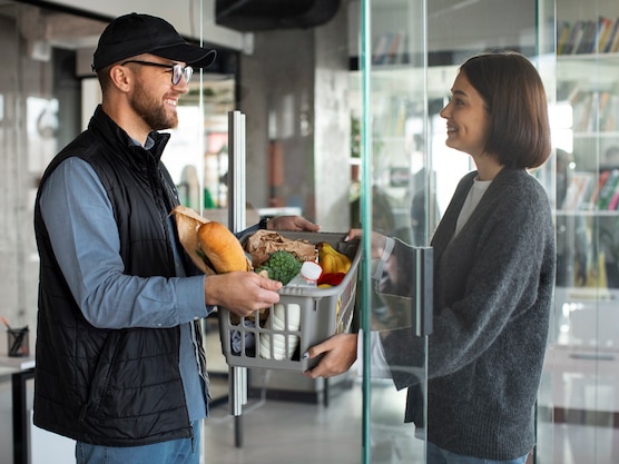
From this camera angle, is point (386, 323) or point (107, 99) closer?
point (386, 323)

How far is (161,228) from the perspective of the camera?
1.83 meters

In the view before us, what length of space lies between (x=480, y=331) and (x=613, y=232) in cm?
368

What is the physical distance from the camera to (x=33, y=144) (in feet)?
19.4

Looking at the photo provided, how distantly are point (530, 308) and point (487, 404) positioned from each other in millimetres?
197

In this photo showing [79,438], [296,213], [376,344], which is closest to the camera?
[376,344]

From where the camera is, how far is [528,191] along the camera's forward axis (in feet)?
5.16

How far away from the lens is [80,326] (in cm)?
173

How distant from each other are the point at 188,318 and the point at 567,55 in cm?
388

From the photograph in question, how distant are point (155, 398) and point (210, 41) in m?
4.52

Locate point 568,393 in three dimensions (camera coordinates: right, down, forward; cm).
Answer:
(147, 92, 482)

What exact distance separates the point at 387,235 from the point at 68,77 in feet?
16.9

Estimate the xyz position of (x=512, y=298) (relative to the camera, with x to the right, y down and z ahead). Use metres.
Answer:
(0.37, 0.12, 1.54)

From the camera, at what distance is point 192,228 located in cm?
162

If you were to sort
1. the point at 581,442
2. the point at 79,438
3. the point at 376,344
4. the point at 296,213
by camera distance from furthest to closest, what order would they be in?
1. the point at 296,213
2. the point at 581,442
3. the point at 79,438
4. the point at 376,344

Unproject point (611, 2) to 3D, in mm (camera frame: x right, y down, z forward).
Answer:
(1745, -1324, 4891)

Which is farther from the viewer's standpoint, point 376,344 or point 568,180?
point 568,180

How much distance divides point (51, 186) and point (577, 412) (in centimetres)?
392

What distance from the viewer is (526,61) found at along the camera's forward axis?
169cm

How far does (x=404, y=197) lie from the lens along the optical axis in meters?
1.56

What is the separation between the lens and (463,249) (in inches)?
59.5

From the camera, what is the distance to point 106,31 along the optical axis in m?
1.85
